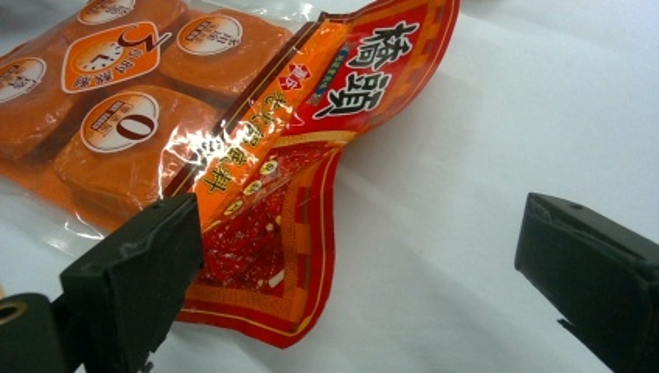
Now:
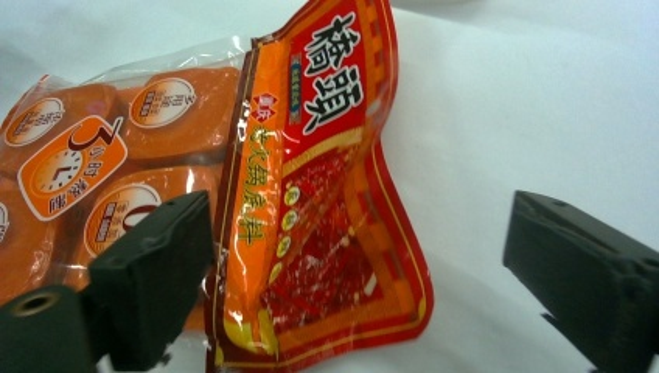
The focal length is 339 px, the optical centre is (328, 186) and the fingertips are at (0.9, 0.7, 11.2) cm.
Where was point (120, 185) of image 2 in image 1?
[135, 90]
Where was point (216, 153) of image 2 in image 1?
[228, 99]
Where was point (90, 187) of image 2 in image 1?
[113, 80]
